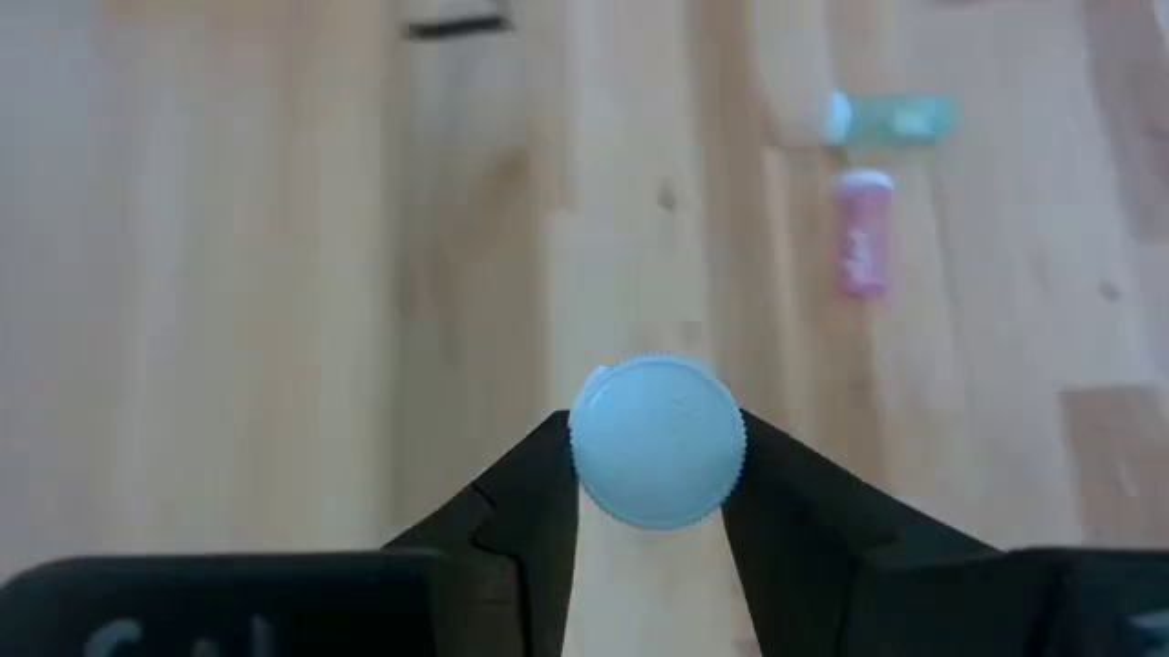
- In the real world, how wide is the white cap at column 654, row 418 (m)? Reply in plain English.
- My estimate is 0.026 metres.
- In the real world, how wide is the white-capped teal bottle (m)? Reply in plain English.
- My estimate is 0.026 metres.
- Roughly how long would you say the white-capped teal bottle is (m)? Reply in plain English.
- I'd guess 0.071 metres.
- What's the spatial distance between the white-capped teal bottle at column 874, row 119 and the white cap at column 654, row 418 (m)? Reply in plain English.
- I'd say 0.301 metres.
